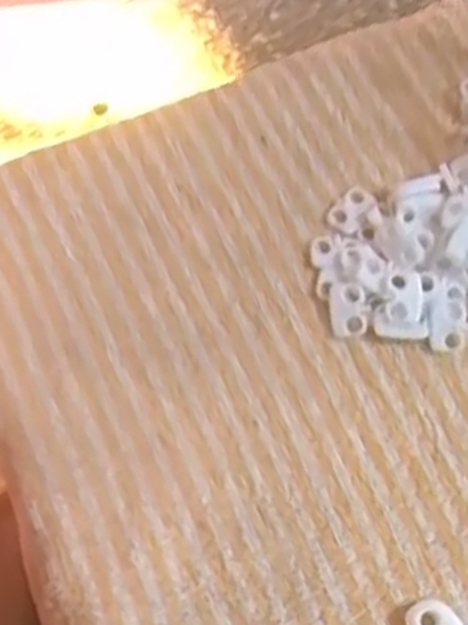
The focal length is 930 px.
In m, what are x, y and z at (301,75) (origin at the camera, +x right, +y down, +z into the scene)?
(0.027, -0.094, 0.368)

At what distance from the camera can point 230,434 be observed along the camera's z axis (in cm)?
30.6

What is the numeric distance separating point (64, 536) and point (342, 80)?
0.665ft

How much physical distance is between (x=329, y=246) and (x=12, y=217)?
4.53 inches

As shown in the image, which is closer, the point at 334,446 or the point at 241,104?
the point at 334,446

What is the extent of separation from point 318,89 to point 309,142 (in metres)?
0.03

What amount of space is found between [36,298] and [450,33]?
190 mm

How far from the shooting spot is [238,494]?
296mm

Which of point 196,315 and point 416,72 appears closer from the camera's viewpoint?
point 196,315

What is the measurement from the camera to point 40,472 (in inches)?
11.80

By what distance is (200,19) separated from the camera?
3.435 ft

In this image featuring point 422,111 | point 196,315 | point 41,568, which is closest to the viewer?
point 41,568

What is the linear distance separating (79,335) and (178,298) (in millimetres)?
37

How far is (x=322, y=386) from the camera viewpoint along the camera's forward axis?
1.028 ft

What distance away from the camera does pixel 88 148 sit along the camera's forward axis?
348mm

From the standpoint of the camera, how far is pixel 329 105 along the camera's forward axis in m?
0.36

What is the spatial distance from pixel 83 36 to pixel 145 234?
2.564 feet

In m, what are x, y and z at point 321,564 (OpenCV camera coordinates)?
(0.027, 0.079, 0.289)

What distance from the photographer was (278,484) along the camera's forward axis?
0.978 ft

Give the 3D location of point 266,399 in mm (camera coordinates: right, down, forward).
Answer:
(11, 29, 311)

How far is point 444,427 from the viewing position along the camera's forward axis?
30.7cm

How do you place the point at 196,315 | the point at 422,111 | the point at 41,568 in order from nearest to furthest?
the point at 41,568, the point at 196,315, the point at 422,111

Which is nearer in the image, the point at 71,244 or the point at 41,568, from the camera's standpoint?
the point at 41,568
